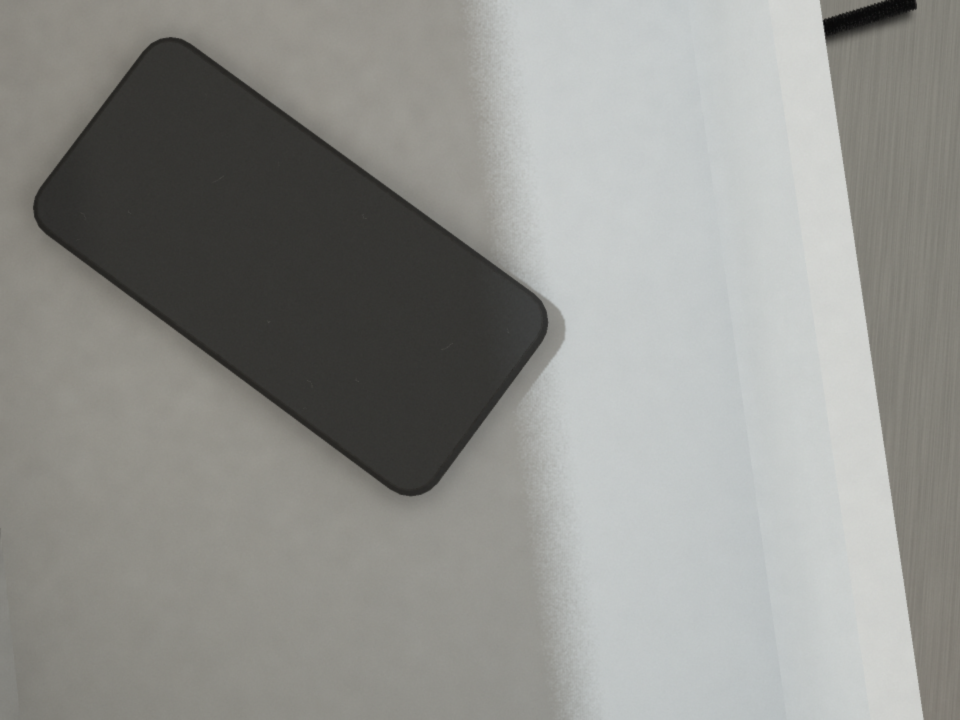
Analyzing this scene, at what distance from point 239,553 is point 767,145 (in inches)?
9.84

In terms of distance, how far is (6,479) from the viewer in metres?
0.731

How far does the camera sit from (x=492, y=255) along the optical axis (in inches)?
28.81

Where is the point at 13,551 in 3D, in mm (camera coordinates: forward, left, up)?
(729, 147, -60)

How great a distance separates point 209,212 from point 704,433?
17.1 centimetres

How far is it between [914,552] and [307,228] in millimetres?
215

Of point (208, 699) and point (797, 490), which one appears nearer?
point (797, 490)

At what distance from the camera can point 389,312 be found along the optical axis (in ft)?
2.372

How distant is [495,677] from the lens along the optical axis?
28.31 inches

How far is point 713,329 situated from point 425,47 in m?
0.129

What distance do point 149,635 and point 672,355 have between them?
0.186 meters

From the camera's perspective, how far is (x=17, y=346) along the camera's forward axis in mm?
735

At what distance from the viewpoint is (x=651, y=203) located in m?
0.731

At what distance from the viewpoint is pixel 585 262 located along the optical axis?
2.396 feet

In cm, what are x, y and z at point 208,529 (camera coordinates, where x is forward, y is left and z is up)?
(72.7, 8.6, -5.3)

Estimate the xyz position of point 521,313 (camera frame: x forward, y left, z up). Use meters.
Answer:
(0.721, -0.013, 0.015)

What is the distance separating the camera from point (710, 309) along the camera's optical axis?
727 millimetres

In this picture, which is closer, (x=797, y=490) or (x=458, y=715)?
(x=797, y=490)

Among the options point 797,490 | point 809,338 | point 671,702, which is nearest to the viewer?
point 809,338

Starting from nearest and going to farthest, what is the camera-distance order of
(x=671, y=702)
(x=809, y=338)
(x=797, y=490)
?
(x=809, y=338) < (x=797, y=490) < (x=671, y=702)

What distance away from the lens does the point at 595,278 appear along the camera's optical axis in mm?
730

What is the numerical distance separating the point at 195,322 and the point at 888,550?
0.290 metres
